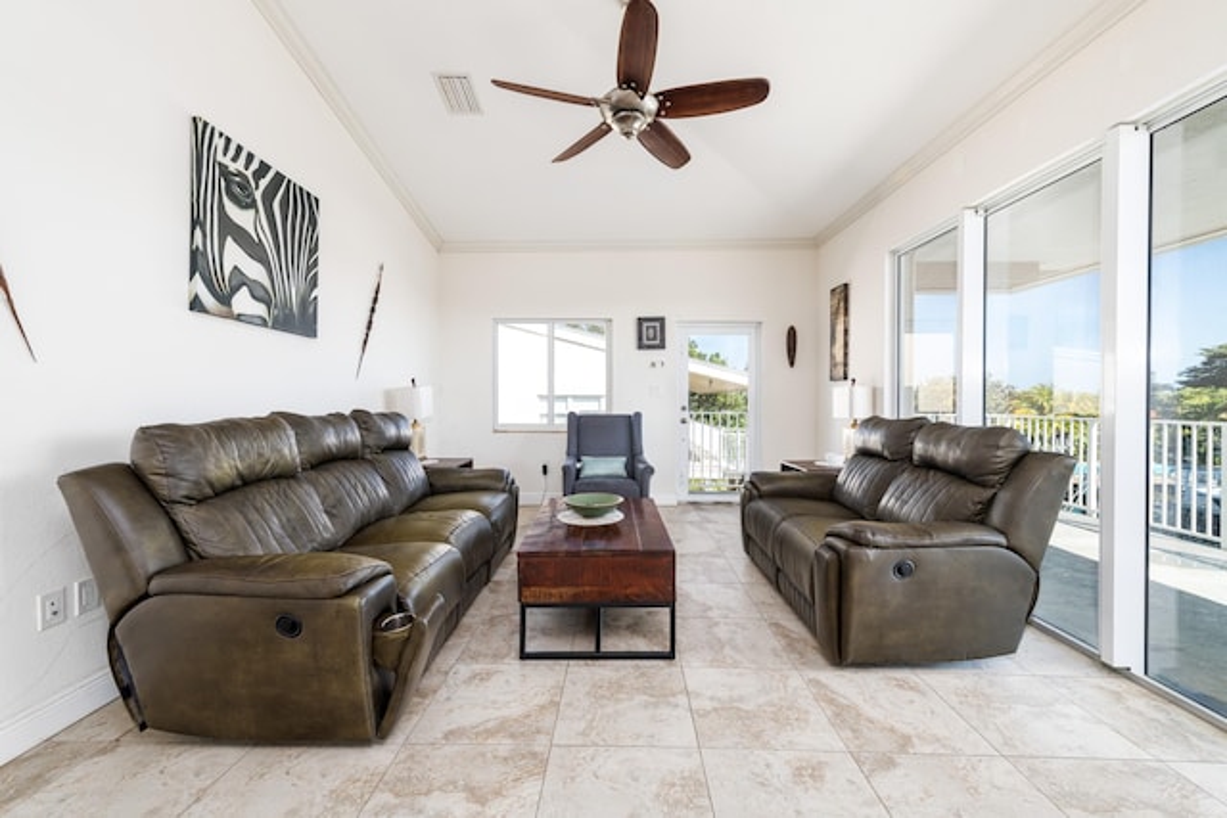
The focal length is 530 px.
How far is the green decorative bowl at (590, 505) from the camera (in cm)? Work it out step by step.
Edges: (564, 504), (623, 500)
Real size ≈ 30.4 cm
Size in the image = √((623 - 564)² + (504 - 500)²) = 59 px
Distance from the camera = focal length × real size / size in the image = 530 × 30.4 / 59 = 273.1 cm
